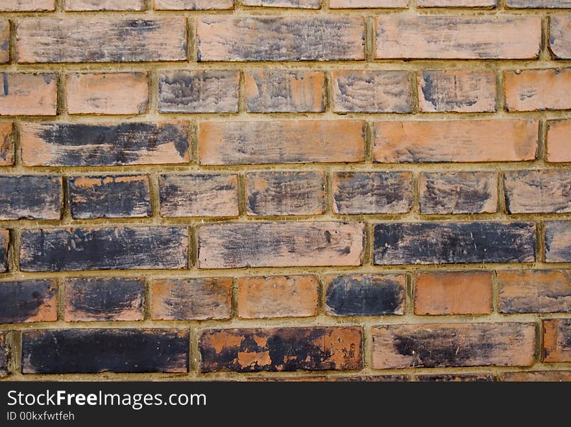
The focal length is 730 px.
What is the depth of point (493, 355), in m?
0.968
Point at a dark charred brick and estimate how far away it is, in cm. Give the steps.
Position in the image: (104, 143)
Opposite edges: (22, 145), (187, 142)
Apparent size = sqrt((187 - 22)**2 + (145 - 142)**2) = 165 px
Real size ~ 21.2 cm
Depth = focal length * real size / apparent size = 730 * 21.2 / 165 = 93.8 cm
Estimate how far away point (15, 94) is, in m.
0.938
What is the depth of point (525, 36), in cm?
94.5
